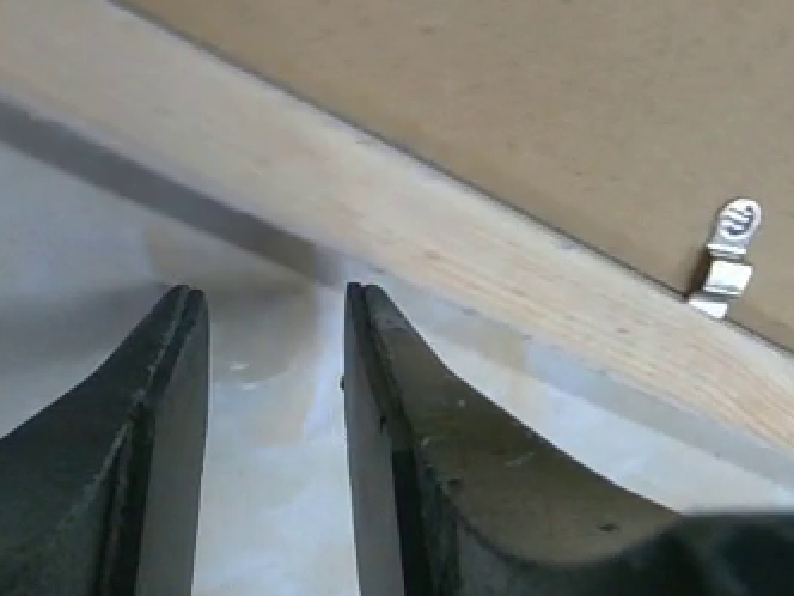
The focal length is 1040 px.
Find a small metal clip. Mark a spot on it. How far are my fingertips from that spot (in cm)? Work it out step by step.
Where the fingertips would meet: pixel (276, 314), depth ~ 14.9 cm
Small metal clip: pixel (725, 274), depth ~ 16.7 cm
Forward = object depth - fingertip depth = 16.7 - 14.9 = 1.8 cm
Right of the fingertips ~ 7.3 cm
Down from the fingertips ~ -0.4 cm
Total distance = sqrt(forward**2 + right**2 + down**2) = sqrt(1.8**2 + 7.3**2 + (-0.4)**2) = 7.5 cm
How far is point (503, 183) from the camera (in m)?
0.150
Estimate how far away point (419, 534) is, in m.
0.078
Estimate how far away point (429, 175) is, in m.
0.144
